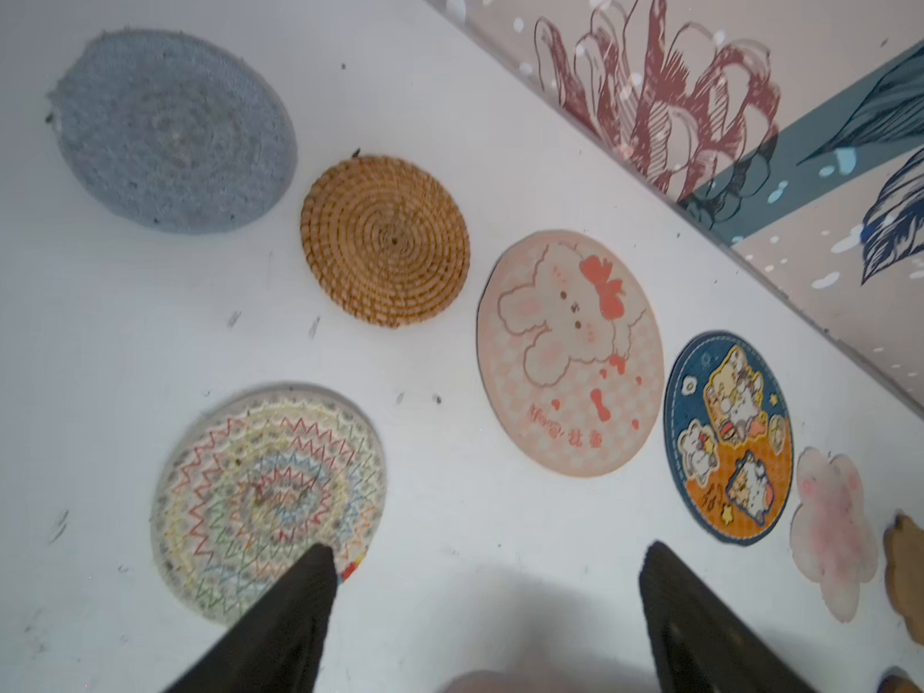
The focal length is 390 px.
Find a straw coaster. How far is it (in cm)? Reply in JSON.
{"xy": [385, 234], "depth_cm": 25.0}
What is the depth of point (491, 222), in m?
0.29
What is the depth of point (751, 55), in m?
0.30
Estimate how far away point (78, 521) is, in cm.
17.1
